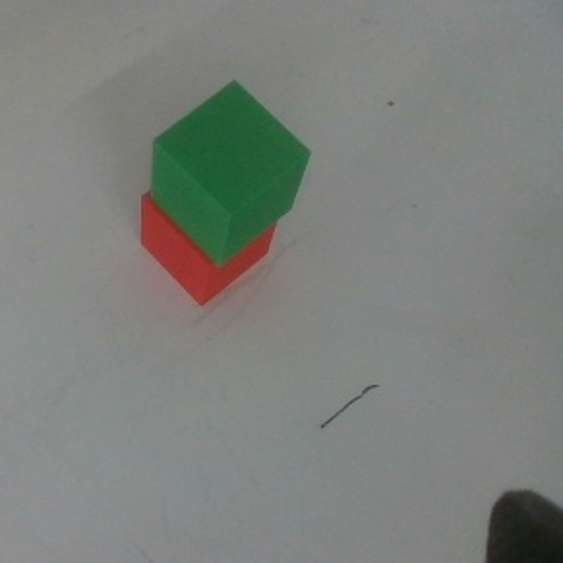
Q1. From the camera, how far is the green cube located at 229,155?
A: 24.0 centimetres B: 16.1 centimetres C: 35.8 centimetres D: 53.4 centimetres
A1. C: 35.8 centimetres

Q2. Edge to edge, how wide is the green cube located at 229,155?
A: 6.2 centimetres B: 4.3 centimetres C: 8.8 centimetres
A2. A: 6.2 centimetres

